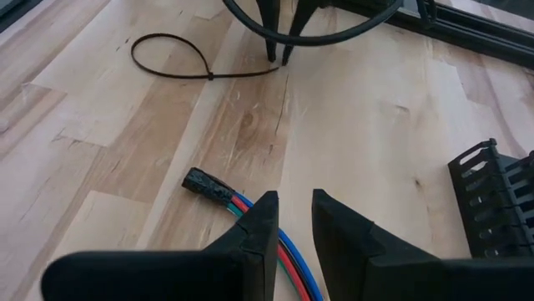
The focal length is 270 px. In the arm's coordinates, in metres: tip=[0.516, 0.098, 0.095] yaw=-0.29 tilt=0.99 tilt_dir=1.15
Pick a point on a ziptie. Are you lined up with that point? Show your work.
Ziptie: at (171, 57)
Going straight down, the gripper lands at: (258, 258)
Gap right in the picture ≈ -0.094 m
Gap up in the picture ≈ 0.185 m
Picture right, in the arm's axes = (cos(yaw), sin(yaw)) = (cos(-0.29), sin(-0.29)) = (0.958, -0.286)
Picture up, in the arm's axes = (-sin(yaw), cos(yaw)) = (0.286, 0.958)
Move = gap right × picture right + gap up × picture up = -0.094 × (0.958, -0.286) + 0.185 × (0.286, 0.958) = (-0.037, 0.204) m
New position = tip + move = (0.516, 0.098) + (-0.037, 0.204) = (0.479, 0.302) m
Distance to move = √((-0.037)² + 0.204²) = 0.207 m
Lined up (within 0.02 m)? 0.207 ≥ 0.02, so no
